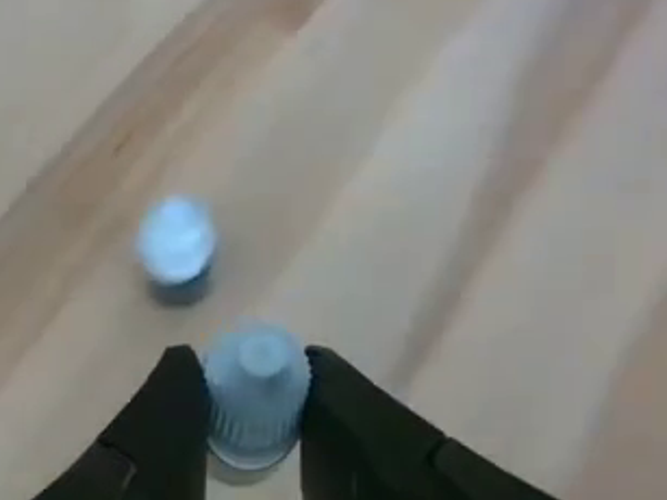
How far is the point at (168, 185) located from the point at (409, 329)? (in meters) About 0.082 meters
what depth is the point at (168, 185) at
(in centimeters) About 20.9 centimeters
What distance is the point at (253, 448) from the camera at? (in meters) About 0.097 meters
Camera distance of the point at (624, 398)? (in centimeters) About 21.0 centimeters
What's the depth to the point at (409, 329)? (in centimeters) About 20.6 centimeters
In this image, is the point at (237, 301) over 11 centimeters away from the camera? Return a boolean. True
